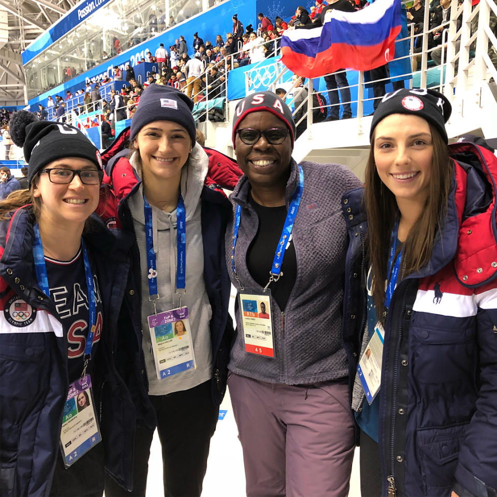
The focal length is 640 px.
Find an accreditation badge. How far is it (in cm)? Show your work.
Location: (79, 422)
Endpoints: (73, 463), (84, 375)
Apparent size = √((84 - 73)² + (463 - 375)²) = 89 px
Physical size ≈ 21.0 cm
Distance = focal length × physical size / apparent size = 640 × 21.0 / 89 = 151.0 cm
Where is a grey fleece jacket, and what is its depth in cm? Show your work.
Location: (311, 284)
Endpoints: (291, 384), (311, 162)
Apparent size = √((311 - 291)² + (384 - 162)²) = 223 px
Physical size ≈ 56.7 cm
Distance = focal length × physical size / apparent size = 640 × 56.7 / 223 = 162.7 cm
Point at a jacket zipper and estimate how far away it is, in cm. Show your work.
Location: (141, 292)
Endpoints: (127, 205), (147, 394)
Apparent size = √((147 - 127)² + (394 - 205)²) = 190 px
Physical size ≈ 49.3 cm
Distance = focal length × physical size / apparent size = 640 × 49.3 / 190 = 166.1 cm
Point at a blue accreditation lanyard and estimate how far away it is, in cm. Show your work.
Location: (47, 290)
Endpoints: (33, 225), (90, 358)
Apparent size = √((90 - 33)² + (358 - 225)²) = 145 px
Physical size ≈ 32.4 cm
Distance = focal length × physical size / apparent size = 640 × 32.4 / 145 = 143.0 cm
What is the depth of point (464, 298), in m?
1.31
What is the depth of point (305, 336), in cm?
161.5
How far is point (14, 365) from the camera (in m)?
1.36
